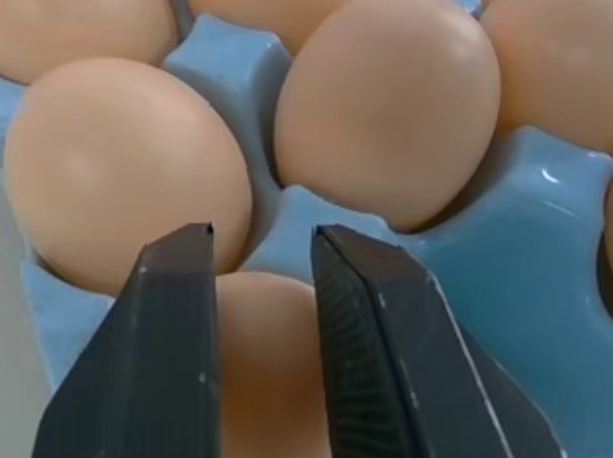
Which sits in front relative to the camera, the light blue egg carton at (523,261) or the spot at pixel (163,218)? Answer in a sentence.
Checking the light blue egg carton at (523,261) against the spot at pixel (163,218), the one with less depth is the spot at pixel (163,218).

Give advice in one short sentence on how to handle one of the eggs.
Grip the egg gently so that its shell doesn't crack.

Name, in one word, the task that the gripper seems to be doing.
Grasping

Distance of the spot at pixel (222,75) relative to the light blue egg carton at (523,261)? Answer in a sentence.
From the light blue egg carton at (523,261) to the spot at pixel (222,75) it is 63 mm.

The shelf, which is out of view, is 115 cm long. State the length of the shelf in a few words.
115 cm long

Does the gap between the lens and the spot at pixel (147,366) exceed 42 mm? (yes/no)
yes

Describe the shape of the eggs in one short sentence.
The eggs are rounded ovals.

